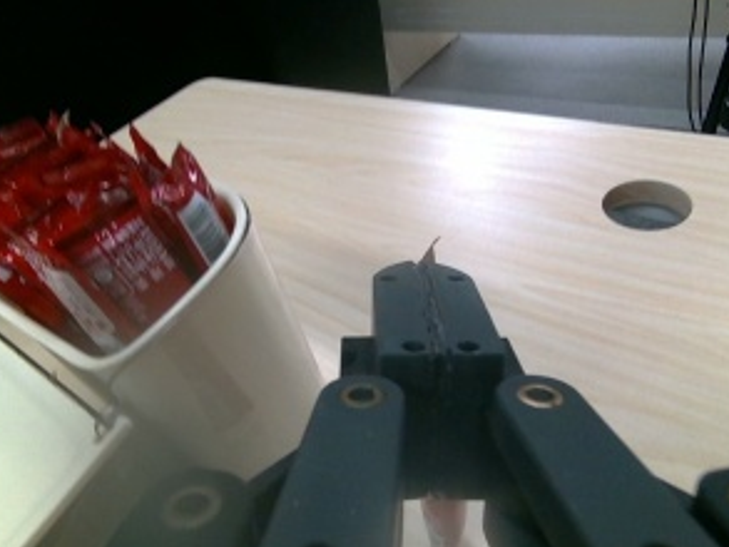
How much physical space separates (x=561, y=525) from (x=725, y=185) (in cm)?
34.9

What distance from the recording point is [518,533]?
0.224ft

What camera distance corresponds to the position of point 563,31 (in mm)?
1506

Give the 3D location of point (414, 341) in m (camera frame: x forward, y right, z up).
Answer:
(0.086, 0.008, -0.011)

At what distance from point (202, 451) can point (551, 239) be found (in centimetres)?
24.1

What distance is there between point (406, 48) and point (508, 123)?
1821 millimetres

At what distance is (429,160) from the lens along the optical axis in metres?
0.427

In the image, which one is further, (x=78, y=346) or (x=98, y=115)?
(x=98, y=115)

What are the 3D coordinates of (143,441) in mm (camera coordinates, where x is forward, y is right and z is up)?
(156, -64, -48)

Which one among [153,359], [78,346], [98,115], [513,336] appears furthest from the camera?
[98,115]

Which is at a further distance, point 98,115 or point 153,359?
point 98,115

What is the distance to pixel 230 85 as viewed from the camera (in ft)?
2.132

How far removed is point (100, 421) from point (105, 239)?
0.051 metres

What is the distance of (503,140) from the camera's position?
1.390 feet

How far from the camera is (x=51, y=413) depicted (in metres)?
0.152

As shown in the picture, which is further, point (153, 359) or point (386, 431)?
point (153, 359)

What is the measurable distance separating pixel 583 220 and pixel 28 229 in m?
0.294

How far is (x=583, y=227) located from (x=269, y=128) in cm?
32.9

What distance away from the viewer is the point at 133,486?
0.538 ft

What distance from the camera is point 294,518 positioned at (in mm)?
51

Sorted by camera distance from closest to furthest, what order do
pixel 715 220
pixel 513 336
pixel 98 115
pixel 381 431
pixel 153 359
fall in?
1. pixel 381 431
2. pixel 153 359
3. pixel 513 336
4. pixel 715 220
5. pixel 98 115

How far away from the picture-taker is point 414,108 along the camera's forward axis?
0.497 m

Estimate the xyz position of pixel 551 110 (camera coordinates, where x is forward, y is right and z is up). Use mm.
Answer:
(1713, 595, 519)
